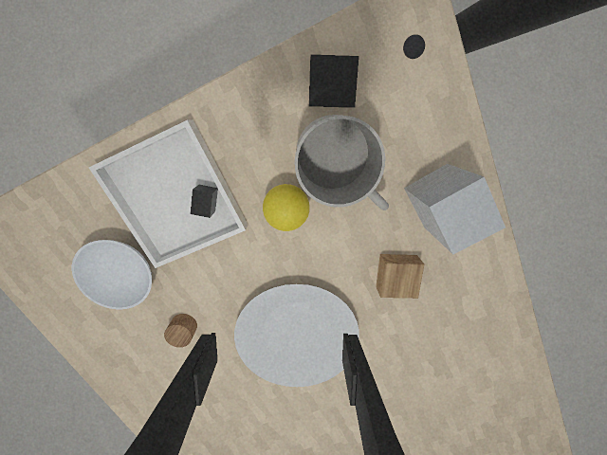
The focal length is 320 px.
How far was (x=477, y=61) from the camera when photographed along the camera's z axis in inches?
41.75

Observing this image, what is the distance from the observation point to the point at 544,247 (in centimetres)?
129.4

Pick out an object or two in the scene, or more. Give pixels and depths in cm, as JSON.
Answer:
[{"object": "tray", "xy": [165, 191], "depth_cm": 40.1}, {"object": "plate", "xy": [294, 335], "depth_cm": 47.5}, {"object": "tile", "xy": [333, 81], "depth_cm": 35.6}, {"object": "ball", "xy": [285, 208], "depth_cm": 35.4}, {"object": "mug", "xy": [340, 161], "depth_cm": 38.9}, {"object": "block", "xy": [204, 201], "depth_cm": 37.8}]

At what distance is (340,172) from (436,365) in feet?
1.132

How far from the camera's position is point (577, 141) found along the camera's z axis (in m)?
1.152

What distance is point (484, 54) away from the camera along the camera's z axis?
3.458 feet

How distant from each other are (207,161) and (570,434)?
228.2 centimetres

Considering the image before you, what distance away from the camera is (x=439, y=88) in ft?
1.198

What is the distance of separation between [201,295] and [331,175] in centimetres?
24.9

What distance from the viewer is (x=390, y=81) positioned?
0.362 metres

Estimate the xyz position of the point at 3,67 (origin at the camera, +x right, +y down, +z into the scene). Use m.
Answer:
(-0.993, -0.529, 1.058)

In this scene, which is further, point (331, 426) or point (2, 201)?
point (331, 426)

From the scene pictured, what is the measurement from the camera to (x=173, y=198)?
404 mm

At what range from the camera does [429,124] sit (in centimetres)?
37.8

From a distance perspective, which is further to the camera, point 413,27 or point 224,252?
point 224,252

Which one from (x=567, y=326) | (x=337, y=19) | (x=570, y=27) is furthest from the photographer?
(x=567, y=326)

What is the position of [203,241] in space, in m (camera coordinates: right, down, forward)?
(-0.130, 0.018, 0.416)

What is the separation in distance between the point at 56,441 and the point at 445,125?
7.466ft
